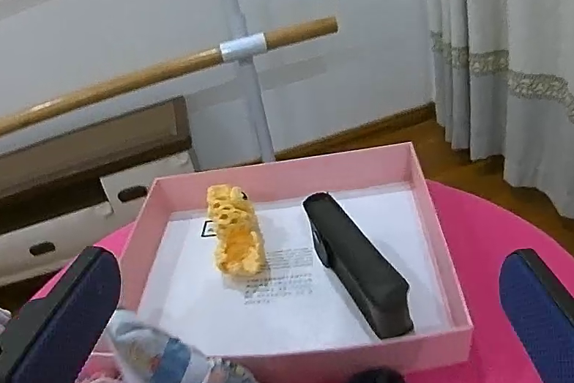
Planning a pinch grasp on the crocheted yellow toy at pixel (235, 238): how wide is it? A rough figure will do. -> 42 millimeters
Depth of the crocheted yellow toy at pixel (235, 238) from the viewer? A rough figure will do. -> 404 millimeters
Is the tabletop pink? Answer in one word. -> Yes
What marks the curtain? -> The curtain has a decorative lace-like band running across it.
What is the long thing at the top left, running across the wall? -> It is a wooden rail held up by a light-coloured post.
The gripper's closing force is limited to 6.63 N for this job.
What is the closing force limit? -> The closing force limit is 6.63 N.
